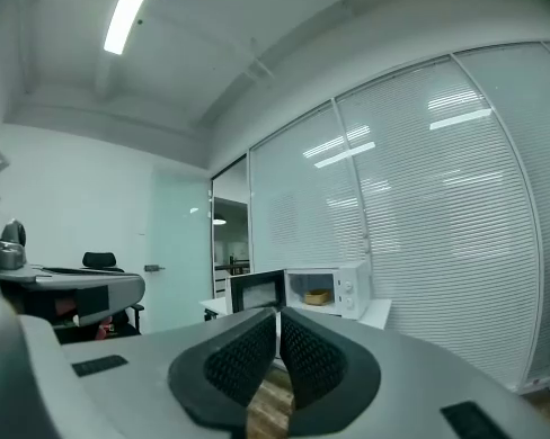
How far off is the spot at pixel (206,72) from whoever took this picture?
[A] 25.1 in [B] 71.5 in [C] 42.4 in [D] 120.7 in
[B]
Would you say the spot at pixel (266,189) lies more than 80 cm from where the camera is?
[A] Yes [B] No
[A]
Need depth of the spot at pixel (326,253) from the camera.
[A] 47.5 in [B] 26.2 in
[A]
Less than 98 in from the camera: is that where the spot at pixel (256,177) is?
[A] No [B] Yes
[B]
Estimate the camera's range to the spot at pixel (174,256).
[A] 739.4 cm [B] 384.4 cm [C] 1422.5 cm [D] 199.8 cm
[D]
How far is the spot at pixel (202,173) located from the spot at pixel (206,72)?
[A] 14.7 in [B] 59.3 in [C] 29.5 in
[B]
